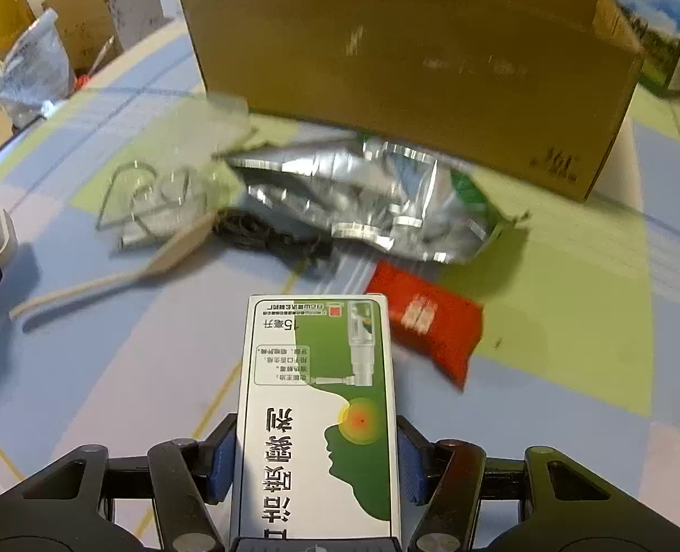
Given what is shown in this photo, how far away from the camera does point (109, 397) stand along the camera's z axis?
7.73 inches

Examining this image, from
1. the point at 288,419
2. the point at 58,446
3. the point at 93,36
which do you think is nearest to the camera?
the point at 288,419

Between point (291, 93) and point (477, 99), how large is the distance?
5.83 inches

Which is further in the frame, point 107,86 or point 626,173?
point 107,86

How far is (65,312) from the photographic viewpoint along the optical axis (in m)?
0.231

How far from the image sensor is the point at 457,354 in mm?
192

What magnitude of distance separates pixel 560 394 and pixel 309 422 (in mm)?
151

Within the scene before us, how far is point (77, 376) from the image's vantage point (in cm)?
20.4

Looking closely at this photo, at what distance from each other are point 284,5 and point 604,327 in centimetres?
29.7

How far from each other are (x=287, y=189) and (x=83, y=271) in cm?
15.3

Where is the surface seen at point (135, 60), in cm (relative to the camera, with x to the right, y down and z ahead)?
(-26.8, -30.3, 46.5)

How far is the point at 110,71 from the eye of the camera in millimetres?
454

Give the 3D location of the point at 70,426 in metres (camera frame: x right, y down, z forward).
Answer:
(-0.150, 0.080, 0.186)

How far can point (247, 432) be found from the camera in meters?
0.108

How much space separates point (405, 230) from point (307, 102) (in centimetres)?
16.1

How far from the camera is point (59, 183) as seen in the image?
12.45 inches

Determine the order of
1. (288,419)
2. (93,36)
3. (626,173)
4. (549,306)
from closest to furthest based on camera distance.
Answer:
(288,419) → (549,306) → (626,173) → (93,36)

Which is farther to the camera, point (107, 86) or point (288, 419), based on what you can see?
point (107, 86)

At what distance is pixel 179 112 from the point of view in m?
0.363

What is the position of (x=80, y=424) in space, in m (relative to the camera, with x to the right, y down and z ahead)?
(-0.143, 0.079, 0.186)

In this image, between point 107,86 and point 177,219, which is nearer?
point 177,219

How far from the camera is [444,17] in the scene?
217 mm

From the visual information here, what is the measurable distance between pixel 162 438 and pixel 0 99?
1.199 meters
